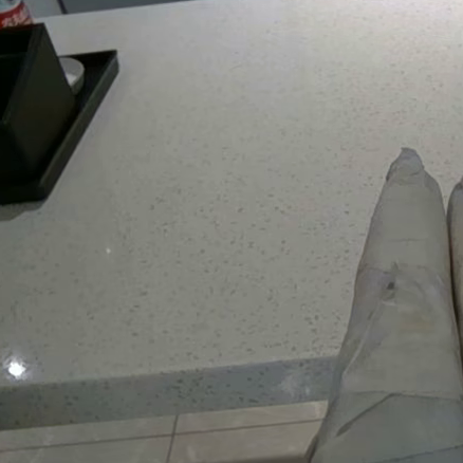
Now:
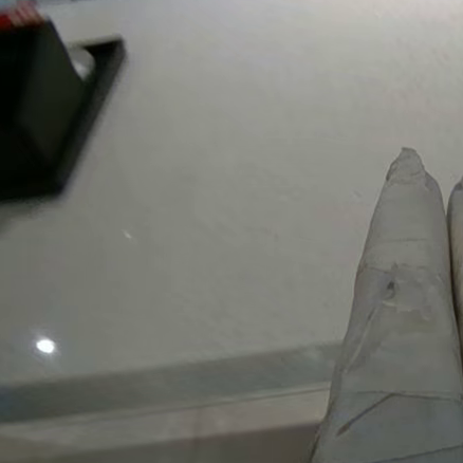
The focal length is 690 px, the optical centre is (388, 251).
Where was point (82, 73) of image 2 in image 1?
[73, 82]
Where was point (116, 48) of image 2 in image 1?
[109, 60]
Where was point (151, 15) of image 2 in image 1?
[146, 30]
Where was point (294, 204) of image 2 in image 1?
[281, 219]
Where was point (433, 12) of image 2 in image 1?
[429, 40]
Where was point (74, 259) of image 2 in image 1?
[51, 265]
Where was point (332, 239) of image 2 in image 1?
[319, 255]
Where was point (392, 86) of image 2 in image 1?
[386, 108]
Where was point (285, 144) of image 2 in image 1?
[275, 160]
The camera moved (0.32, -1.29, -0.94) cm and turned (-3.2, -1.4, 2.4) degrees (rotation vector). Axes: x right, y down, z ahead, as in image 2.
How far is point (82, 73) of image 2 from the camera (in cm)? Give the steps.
Same point in image 1: (73, 82)
Lens distortion: small
With the camera's turn undone = (73, 82) rotated by (3.2, 1.4, -2.4) degrees = (81, 56)
Disparity in y = 56 - 73 = -17 px
Pixels from centre = 56 - 251 = -195 px
Depth = (focal length × move down - pixels from centre × move ahead) / disparity = (690 × (-1.29) - (-195) × (-0.94)) / (-17) = (-890.1 - 183.3) / (-17) = -1073.4 / (-17) = 63.1 cm
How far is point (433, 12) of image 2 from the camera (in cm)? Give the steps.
Same point in image 1: (429, 40)
Lens distortion: small
With the camera's turn undone = (429, 40) rotated by (3.2, 1.4, -2.4) degrees = (437, -5)
Disparity in y = -5 - 12 = -17 px
Pixels from centre = -5 - 251 = -256 px
Depth = (focal length × move down - pixels from centre × move ahead) / disparity = (690 × (-1.29) - (-256) × (-0.94)) / (-17) = (-890.1 - 240.64) / (-17) = -1130.74 / (-17) = 66.5 cm
